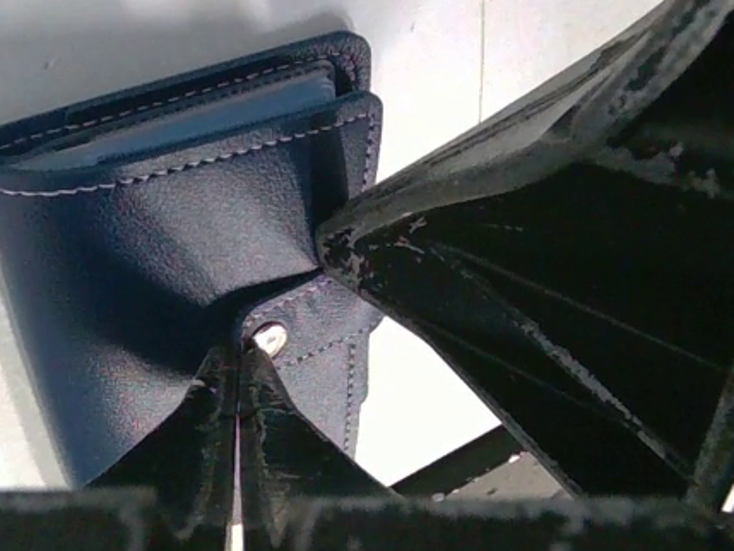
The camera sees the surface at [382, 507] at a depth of 3.4 centimeters.
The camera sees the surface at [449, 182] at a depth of 10.4 centimeters.
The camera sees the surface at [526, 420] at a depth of 12.2 centimeters.
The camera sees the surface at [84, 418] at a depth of 14.0 centimeters.
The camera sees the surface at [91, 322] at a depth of 12.6 centimeters.
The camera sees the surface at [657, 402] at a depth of 9.9 centimeters.
